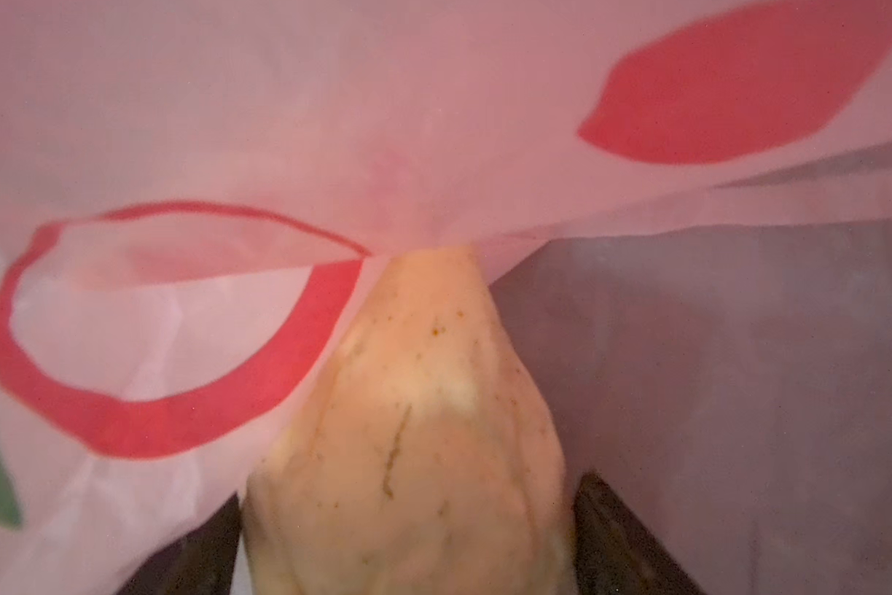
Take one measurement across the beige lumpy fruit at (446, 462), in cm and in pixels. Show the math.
Actual size ≈ 5.4 cm
Opposite edges: (261, 462), (564, 462)
Apparent size = 564 - 261 = 303 px
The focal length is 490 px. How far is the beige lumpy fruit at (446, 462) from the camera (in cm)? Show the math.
Depth = focal length · actual size / apparent size = 490 · 5.4 / 303 = 8.7 cm
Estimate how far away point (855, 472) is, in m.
0.098
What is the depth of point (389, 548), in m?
0.077
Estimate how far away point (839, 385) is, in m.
0.103
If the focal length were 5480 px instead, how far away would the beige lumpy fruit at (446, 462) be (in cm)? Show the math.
Depth = focal length · actual size / apparent size = 5480 · 5.4 / 303 = 97.7 cm
